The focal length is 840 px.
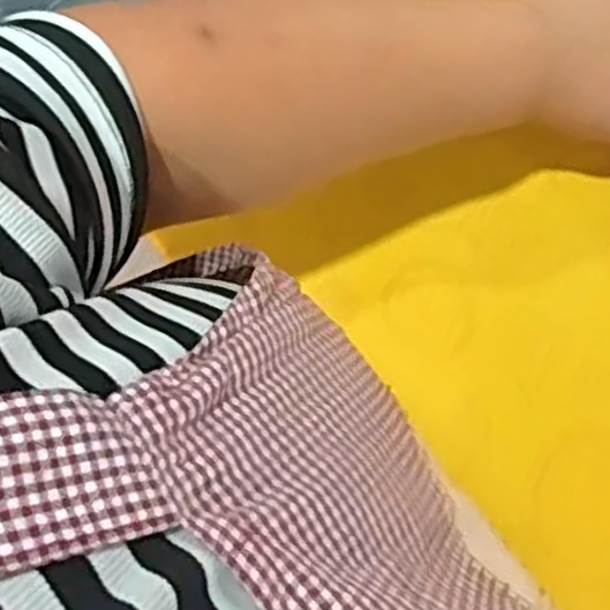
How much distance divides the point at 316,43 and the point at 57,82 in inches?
4.08

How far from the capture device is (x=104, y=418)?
0.679 ft

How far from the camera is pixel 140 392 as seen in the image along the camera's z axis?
222 millimetres

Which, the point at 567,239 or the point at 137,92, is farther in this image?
the point at 567,239

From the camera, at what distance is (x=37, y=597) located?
0.584 ft

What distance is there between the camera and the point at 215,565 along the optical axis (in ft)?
0.692

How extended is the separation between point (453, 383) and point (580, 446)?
0.073 metres

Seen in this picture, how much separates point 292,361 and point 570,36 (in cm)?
22.0

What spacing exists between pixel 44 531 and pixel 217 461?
53mm

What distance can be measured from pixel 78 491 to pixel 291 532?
6.2 cm

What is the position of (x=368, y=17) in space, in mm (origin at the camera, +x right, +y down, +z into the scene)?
(27, -121, 339)

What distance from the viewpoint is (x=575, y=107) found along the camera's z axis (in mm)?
397

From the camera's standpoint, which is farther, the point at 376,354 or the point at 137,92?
the point at 376,354

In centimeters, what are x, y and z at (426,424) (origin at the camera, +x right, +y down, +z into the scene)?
(6.3, 6.0, 45.2)

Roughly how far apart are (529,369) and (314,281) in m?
0.124

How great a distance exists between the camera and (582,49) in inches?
15.04

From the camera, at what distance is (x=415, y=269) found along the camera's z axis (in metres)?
0.456

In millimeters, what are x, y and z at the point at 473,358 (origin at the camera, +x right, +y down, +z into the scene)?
(90, 26, 456)

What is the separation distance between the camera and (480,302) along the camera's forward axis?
0.457 m

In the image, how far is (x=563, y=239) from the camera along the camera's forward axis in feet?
1.515
